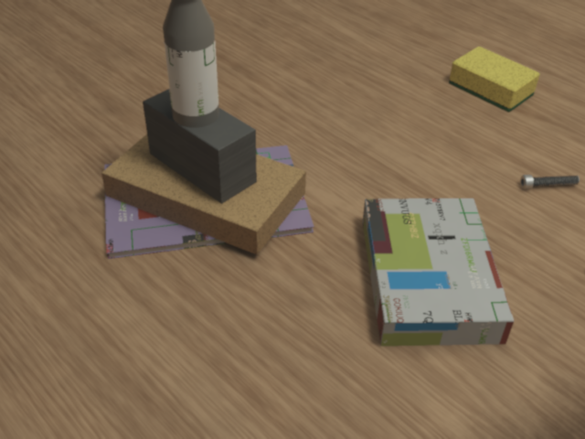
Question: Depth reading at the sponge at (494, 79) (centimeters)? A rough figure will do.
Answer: 101 cm

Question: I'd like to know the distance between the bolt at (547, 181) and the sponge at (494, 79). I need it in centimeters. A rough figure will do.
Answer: 20 cm

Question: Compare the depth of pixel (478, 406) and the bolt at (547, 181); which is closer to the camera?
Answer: pixel (478, 406)

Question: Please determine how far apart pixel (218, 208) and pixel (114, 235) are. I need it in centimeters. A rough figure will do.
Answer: 12 cm

